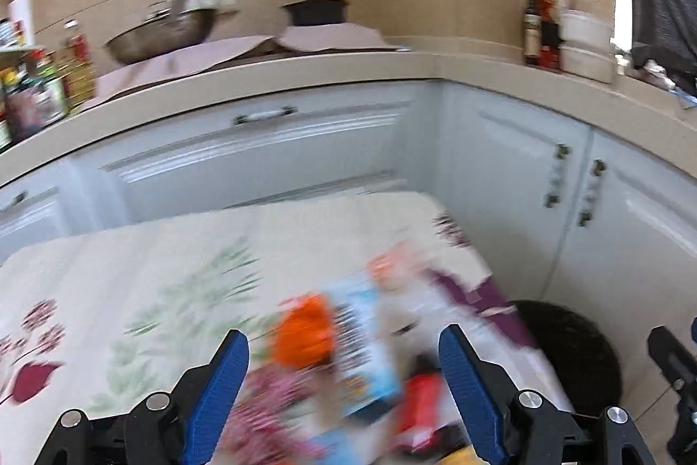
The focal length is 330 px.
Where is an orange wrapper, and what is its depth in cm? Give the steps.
Pixel: (304, 339)
Endpoints: (302, 296), (302, 369)
Size in the image = 369 - 296 = 73 px
Physical size: about 5.0 cm
Distance = focal length * physical size / size in the image = 330 * 5.0 / 73 = 22.6 cm
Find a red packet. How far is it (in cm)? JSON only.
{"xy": [419, 409], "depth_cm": 17.1}
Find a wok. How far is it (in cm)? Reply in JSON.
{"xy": [161, 33], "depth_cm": 53.5}
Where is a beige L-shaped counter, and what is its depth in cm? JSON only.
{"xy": [339, 70], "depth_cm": 57.0}
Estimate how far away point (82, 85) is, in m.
0.592
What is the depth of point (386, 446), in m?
0.171
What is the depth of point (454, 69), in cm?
59.9
